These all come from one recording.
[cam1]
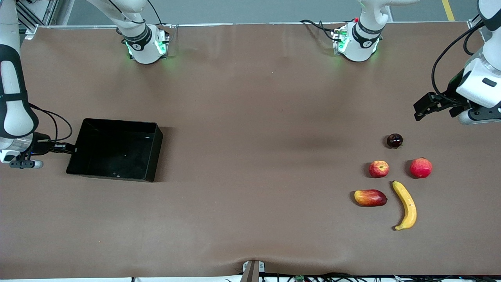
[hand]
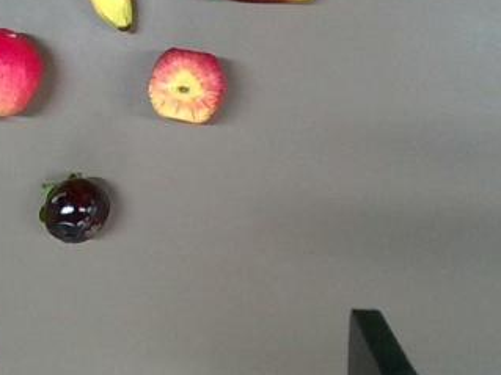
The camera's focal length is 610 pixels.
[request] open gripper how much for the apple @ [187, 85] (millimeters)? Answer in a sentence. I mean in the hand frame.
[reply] I'd say 66 mm.
